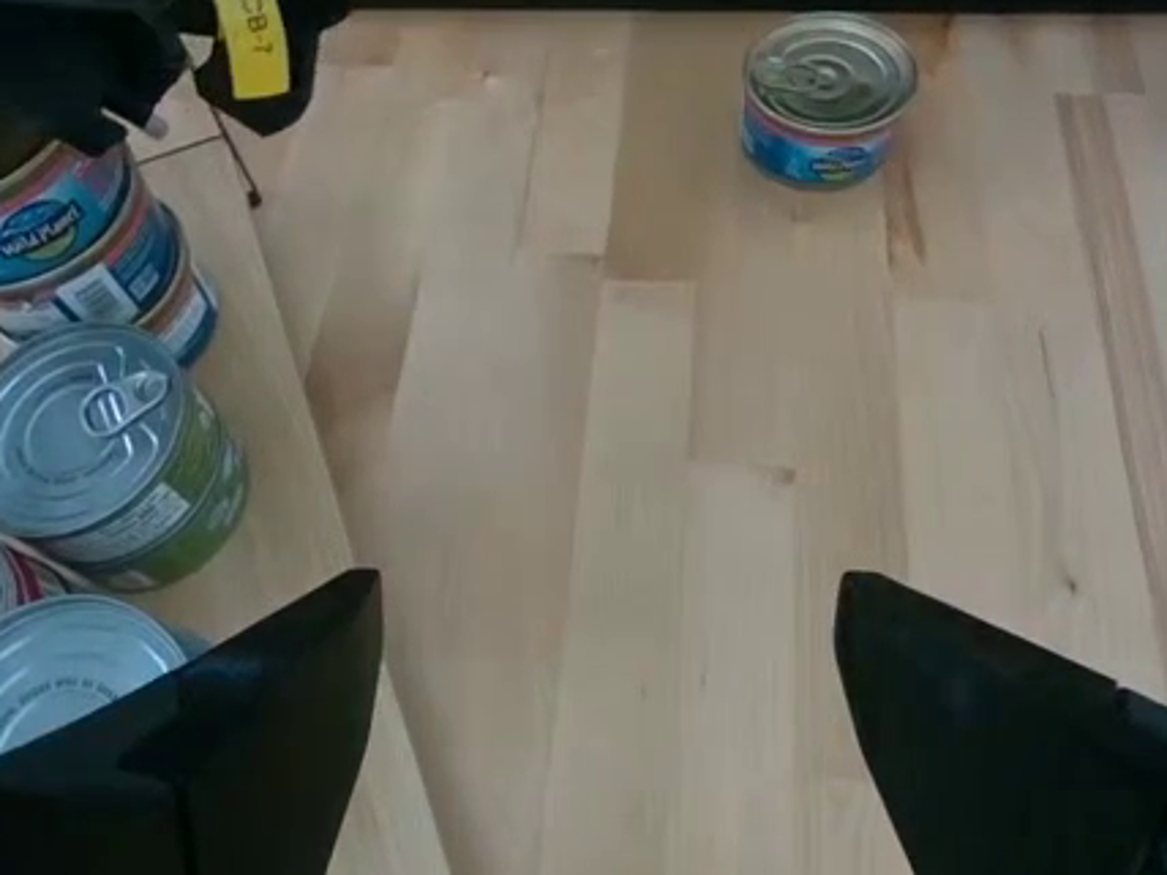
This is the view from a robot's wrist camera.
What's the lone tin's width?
7.5 cm

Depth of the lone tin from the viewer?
43.1 cm

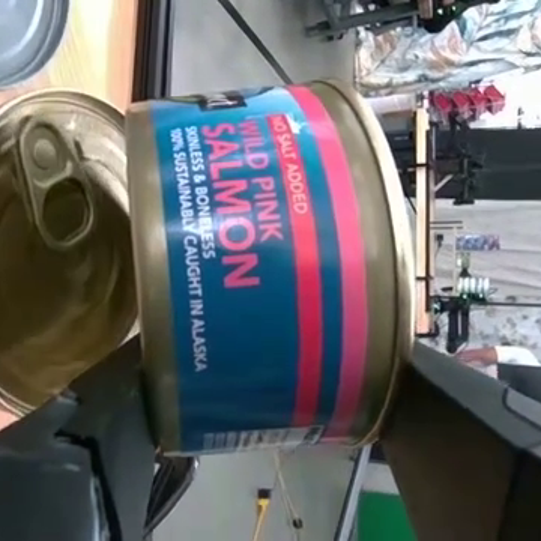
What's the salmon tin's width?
4.5 cm

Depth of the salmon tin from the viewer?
7.8 cm

